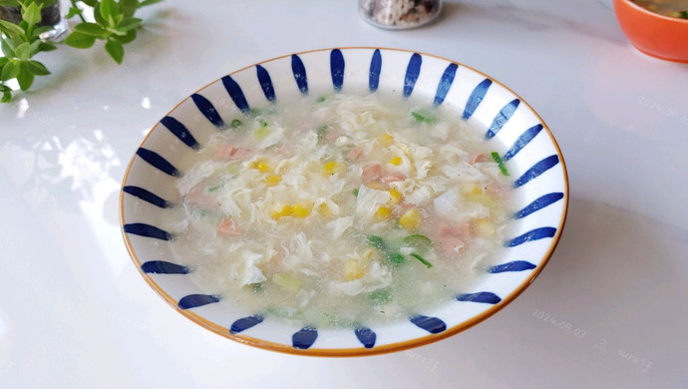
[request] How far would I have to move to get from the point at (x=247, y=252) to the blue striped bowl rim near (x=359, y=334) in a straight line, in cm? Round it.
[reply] 8 cm
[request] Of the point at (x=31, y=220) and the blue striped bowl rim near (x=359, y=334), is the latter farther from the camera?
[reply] no
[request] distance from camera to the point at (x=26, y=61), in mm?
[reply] 589 mm
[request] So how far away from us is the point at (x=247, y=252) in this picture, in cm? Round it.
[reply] 45 cm
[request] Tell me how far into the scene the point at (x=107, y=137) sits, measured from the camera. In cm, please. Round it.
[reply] 56 cm
